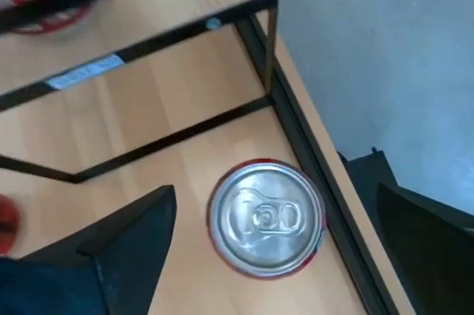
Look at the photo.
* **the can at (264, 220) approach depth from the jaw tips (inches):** 1.0
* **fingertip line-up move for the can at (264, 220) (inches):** left: 0.1, down: 1.0
